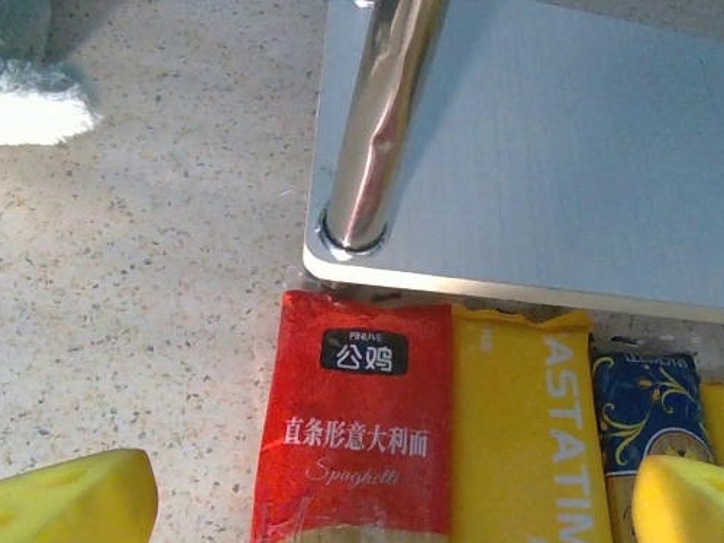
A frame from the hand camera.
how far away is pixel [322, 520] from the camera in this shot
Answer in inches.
I'd estimate 8.9in.
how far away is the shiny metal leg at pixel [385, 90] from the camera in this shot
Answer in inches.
I'd estimate 6.7in.
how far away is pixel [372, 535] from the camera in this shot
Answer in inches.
I'd estimate 8.8in.
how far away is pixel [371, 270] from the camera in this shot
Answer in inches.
I'd estimate 9.6in.
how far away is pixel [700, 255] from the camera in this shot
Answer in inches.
I'd estimate 10.7in.
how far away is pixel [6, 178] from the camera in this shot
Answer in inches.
I'd estimate 11.9in.
